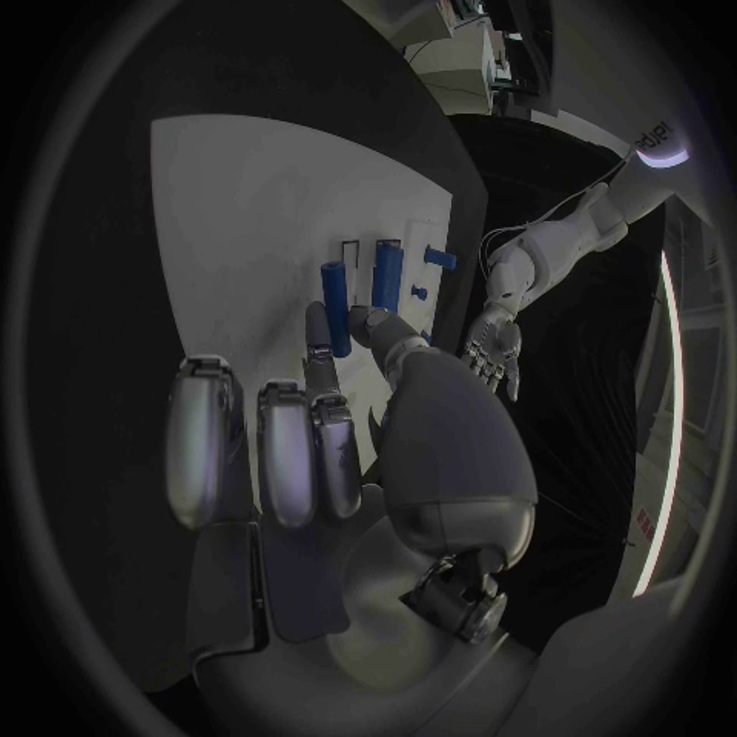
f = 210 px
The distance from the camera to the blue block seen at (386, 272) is 0.17 meters.
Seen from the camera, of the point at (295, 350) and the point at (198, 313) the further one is the point at (295, 350).
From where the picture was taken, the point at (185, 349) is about 0.09 meters away.
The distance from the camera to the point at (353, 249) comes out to 0.16 meters.
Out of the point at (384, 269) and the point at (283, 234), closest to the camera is the point at (283, 234).
